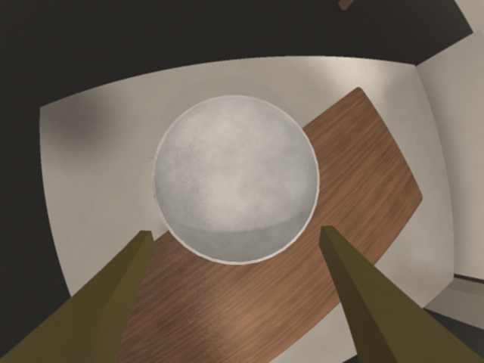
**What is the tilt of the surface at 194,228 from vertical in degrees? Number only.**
45

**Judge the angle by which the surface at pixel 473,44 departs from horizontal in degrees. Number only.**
90

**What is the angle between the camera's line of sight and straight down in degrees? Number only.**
12

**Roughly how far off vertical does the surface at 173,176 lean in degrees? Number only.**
48

